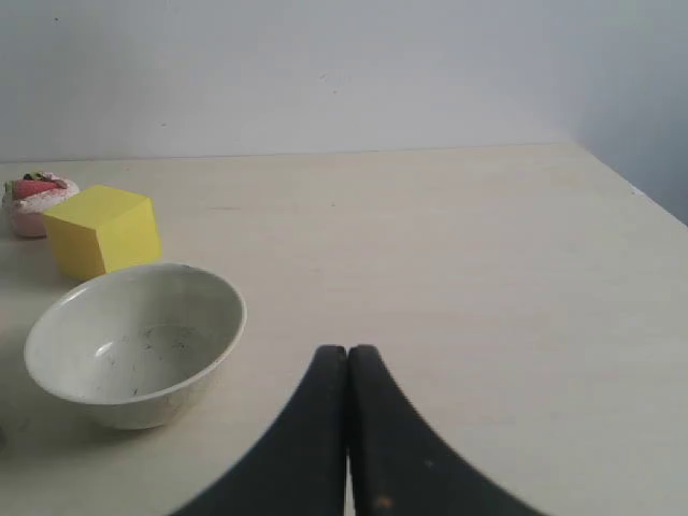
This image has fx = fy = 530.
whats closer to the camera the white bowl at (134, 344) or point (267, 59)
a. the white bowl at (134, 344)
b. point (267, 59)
a
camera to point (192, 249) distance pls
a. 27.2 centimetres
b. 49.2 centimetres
b
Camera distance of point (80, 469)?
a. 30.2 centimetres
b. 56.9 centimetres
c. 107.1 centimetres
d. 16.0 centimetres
a
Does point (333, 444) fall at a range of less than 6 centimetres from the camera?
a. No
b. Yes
a
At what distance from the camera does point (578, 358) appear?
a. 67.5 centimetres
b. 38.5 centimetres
b
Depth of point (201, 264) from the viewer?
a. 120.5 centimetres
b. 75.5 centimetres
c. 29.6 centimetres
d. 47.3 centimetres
d
